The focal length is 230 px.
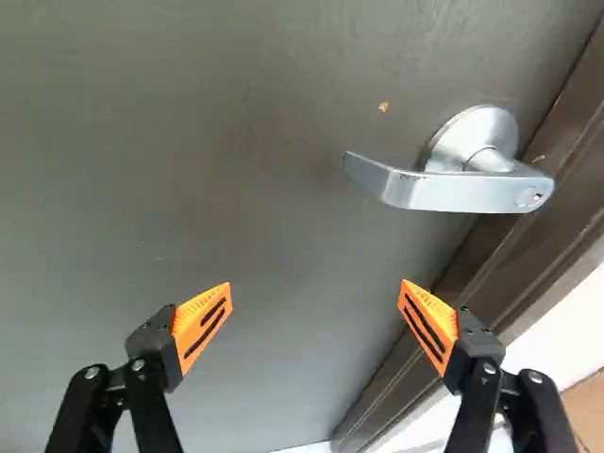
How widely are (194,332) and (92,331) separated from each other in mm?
214

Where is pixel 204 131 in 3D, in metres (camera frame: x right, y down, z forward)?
(-0.074, -0.073, 0.157)

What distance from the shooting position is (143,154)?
15.8 cm

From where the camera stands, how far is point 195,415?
430mm

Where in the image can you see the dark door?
(190, 170)

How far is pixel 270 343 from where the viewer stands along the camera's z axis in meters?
0.329

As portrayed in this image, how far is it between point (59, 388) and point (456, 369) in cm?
49.3

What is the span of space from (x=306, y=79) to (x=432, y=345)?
18.7cm

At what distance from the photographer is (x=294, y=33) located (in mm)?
134

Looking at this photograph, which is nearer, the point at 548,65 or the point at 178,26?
the point at 178,26

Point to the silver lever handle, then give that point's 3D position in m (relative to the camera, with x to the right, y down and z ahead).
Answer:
[462,189], at (0.095, -0.029, 0.139)

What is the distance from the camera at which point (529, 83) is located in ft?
0.566

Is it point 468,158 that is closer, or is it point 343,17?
point 343,17

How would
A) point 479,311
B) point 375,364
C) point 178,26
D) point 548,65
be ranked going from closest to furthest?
point 178,26 → point 548,65 → point 479,311 → point 375,364

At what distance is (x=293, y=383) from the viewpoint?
0.429 m

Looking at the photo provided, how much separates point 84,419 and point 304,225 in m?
0.178

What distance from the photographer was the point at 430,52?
152 millimetres

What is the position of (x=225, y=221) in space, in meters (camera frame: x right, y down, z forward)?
(-0.075, -0.014, 0.201)

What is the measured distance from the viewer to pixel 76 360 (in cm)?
27.6
